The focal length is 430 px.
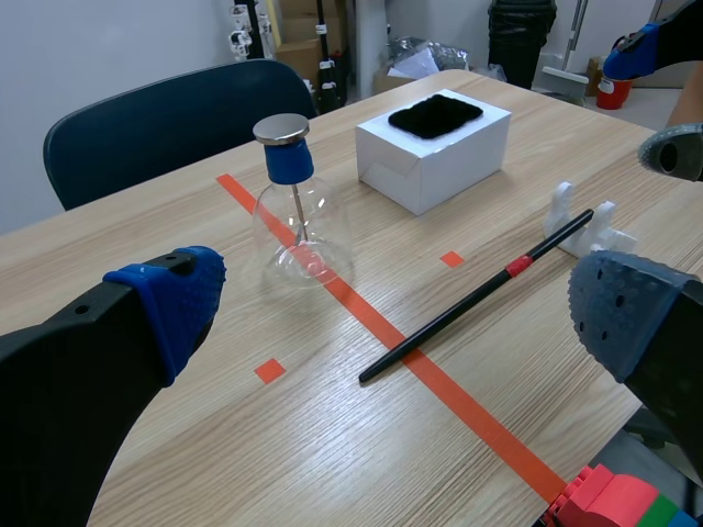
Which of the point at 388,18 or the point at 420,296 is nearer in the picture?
the point at 420,296

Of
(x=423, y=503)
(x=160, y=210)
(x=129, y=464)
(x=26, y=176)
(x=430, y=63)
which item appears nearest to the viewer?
(x=423, y=503)

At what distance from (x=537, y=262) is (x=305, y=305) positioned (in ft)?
0.784

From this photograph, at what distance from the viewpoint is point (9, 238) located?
51.9 centimetres

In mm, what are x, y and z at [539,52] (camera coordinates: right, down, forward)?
(944, -1124, 2190)

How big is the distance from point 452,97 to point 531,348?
33.8cm

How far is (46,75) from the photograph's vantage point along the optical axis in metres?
1.292

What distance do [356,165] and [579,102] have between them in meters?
2.282

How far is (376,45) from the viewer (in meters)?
2.304

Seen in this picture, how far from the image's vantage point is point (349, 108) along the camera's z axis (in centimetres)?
73.9

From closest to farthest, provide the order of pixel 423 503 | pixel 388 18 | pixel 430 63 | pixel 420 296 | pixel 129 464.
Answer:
pixel 423 503
pixel 129 464
pixel 420 296
pixel 430 63
pixel 388 18

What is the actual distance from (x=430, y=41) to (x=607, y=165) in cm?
205.2

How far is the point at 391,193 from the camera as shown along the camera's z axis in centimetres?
52.7

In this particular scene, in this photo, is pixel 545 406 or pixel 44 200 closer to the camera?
pixel 545 406

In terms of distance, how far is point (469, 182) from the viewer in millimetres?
537

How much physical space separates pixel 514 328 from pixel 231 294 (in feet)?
0.888

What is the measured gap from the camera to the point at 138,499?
11.52 inches

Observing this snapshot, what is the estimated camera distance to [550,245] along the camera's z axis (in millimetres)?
419

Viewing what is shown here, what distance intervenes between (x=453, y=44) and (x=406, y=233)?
2.287 metres

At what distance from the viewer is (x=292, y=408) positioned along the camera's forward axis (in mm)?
337

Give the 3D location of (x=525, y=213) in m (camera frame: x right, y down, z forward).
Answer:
(0.198, -0.067, 0.501)

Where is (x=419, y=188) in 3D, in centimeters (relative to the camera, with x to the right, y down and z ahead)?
(7.1, -9.3, 48.1)

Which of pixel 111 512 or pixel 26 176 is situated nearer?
pixel 111 512
